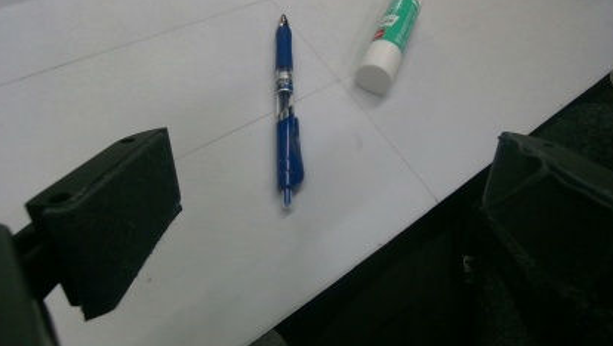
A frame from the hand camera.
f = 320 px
Question: Does the point at (370, 61) lie beyond 30 cm of the camera? Return a boolean.
Answer: False

Question: Can you tell how far the point at (24, 104) is from the camera?
Answer: 18.6 cm

Question: Taking depth into account, what's the distance between the point at (136, 104) and the point at (316, 141)?
Answer: 11.3 cm

Question: Looking at this photo, what's the depth of the point at (379, 28)?
Answer: 22.8 cm

Question: What is the depth value of the point at (551, 110)?
Answer: 25.1 cm

